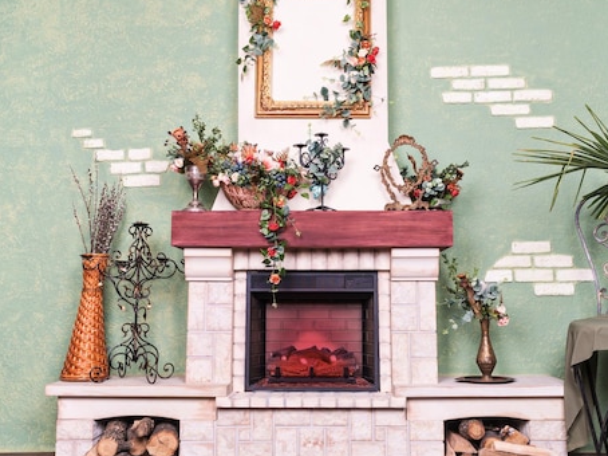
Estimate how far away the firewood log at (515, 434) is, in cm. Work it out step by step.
Edge pixels: (499, 431), (529, 441)
Physical size ≈ 13.8 cm
Size in the image = √((529 − 499)² + (441 − 431)²) = 32 px
Focal length ≈ 680 px
Distance = focal length × physical size / size in the image = 680 × 13.8 / 32 = 293.2 cm
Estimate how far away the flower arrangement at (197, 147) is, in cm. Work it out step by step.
Edge pixels: (164, 144), (230, 144)
Physical size ≈ 31.8 cm
Size in the image = 230 − 164 = 66 px
Distance = focal length × physical size / size in the image = 680 × 31.8 / 66 = 327.6 cm
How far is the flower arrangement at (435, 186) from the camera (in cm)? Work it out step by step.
Edge pixels: (401, 167), (468, 167)
Physical size ≈ 31.5 cm
Size in the image = 468 − 401 = 67 px
Distance = focal length × physical size / size in the image = 680 × 31.5 / 67 = 319.7 cm
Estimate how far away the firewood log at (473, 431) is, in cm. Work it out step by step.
Edge pixels: (458, 430), (485, 430)
Physical size ≈ 12.0 cm
Size in the image = 485 − 458 = 27 px
Distance = focal length × physical size / size in the image = 680 × 12.0 / 27 = 302.2 cm
